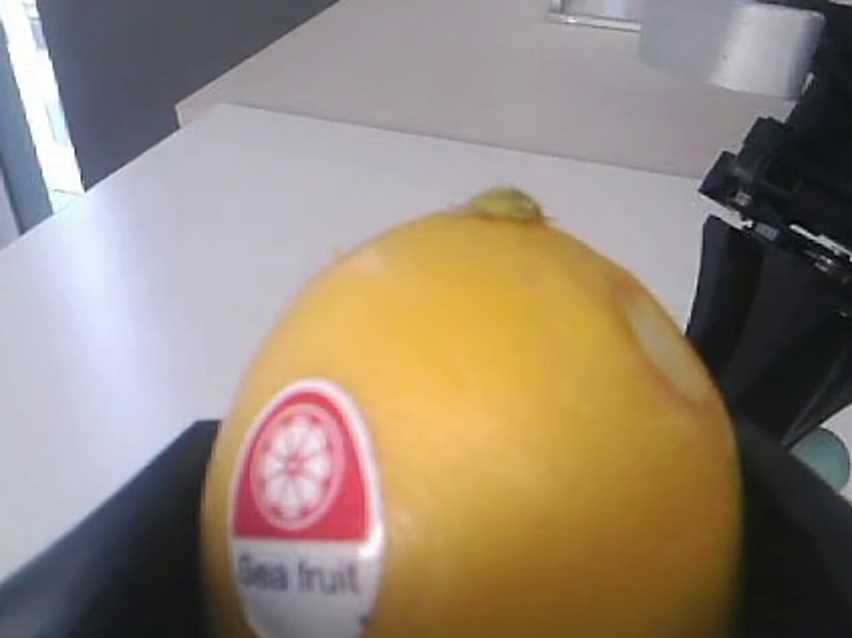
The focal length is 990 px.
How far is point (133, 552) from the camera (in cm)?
8.5
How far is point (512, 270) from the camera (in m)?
0.09
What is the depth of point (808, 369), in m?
0.29
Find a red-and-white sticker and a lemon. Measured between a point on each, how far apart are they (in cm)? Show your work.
Red-and-white sticker: pixel (305, 500), depth ≈ 8.4 cm
Lemon: pixel (474, 486), depth ≈ 8.1 cm
Difference across the image ≈ 1.4 cm
Depth difference = 8.4 − 8.1 = 0.3 cm
Straight-line distance = √(difference across the image² + depth difference²) = √(1.4² + 0.3²) = 1.4 cm
